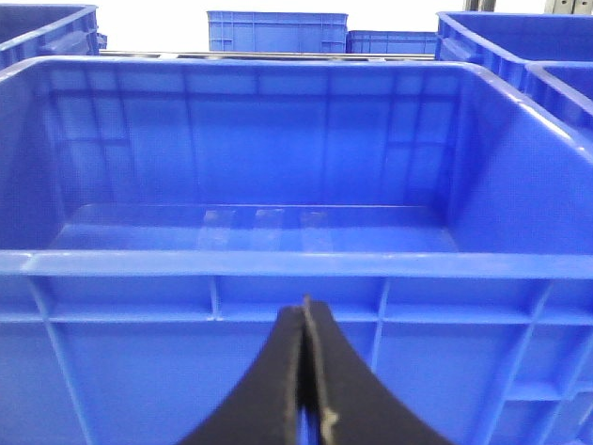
How much is the distance from the box at pixel (280,263) to point (509,344) (m)? Reply in plain English.
0.103 meters
Quick one: depth of the box at pixel (280,263) (m)? Reply in plain English.
Approximately 0.168 meters.
So how far away from us is point (116,331) in this picture (m)? Reply in plain English.
Around 0.189 meters.
Need to know if point (566,23) is further from the camera than point (378,86). (Y/N)
Y
From where the camera stands, is point (509,344) or point (346,43) closer? Reply in plain English.
It's point (509,344).
